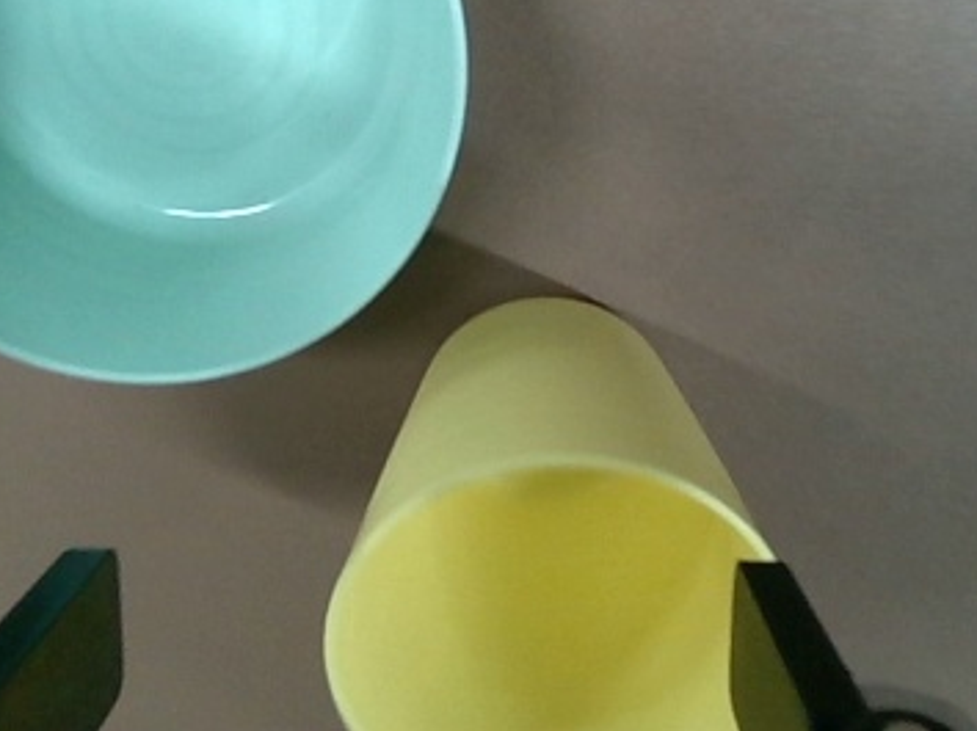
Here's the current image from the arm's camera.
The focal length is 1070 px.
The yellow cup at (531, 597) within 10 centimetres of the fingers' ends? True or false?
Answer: True
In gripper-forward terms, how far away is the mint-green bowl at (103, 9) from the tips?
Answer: It's 0.061 metres.
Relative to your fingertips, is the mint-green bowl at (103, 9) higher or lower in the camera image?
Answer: The mint-green bowl at (103, 9) is higher in the camera image.
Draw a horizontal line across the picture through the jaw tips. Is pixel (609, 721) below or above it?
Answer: Pixel (609, 721) appears below the jaw tips in the picture.
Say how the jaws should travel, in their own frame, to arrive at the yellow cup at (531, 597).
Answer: Go 0.018 metres right, 0.020 metres down and 0.052 metres forward.
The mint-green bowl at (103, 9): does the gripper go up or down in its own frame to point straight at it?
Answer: The gripper should go up.
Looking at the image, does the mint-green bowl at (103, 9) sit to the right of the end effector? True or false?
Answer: False
